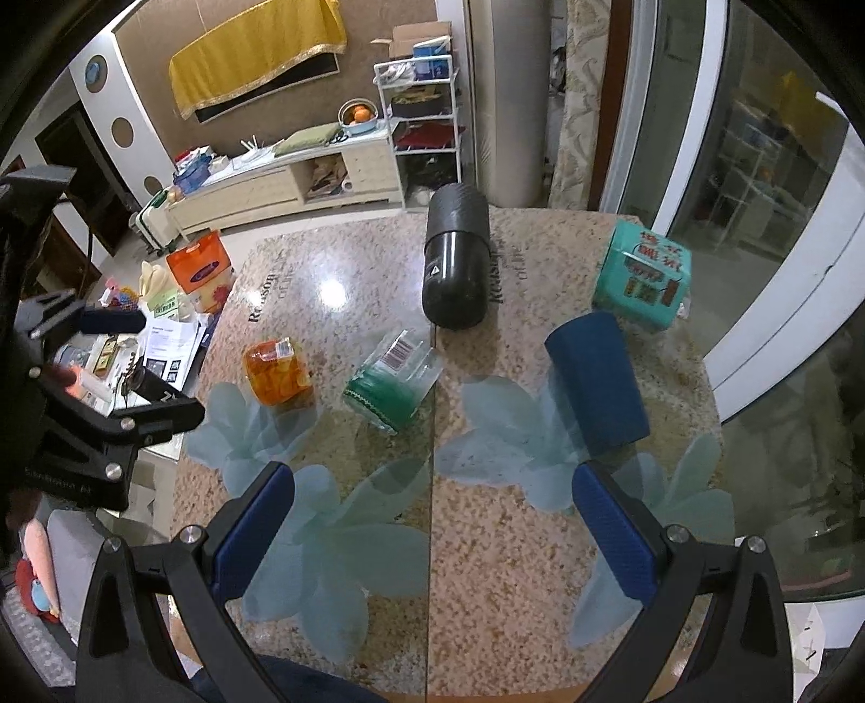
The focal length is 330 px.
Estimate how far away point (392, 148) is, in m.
1.364
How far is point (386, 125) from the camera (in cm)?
138.2
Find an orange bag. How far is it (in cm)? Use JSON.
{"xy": [200, 271], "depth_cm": 71.8}
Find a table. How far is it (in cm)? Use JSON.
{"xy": [487, 568], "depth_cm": 24.7}
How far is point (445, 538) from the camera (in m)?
0.264
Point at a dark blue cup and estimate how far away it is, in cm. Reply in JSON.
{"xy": [598, 373], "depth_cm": 25.7}
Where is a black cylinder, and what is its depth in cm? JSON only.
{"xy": [457, 263], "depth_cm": 31.8}
